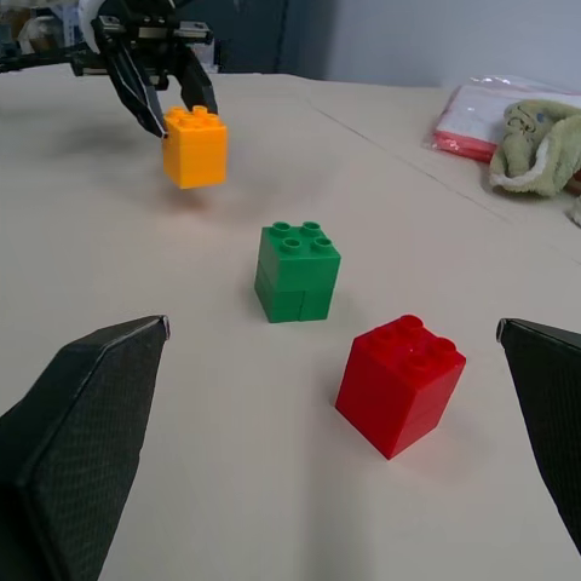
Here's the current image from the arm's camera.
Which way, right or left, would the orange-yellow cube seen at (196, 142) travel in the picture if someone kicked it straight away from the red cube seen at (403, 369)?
Left
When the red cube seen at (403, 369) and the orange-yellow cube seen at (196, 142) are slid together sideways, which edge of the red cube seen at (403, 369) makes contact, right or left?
Left
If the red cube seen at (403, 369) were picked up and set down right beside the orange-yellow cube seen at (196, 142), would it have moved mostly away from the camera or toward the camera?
Away from the camera
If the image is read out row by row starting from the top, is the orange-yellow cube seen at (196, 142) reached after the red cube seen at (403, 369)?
No
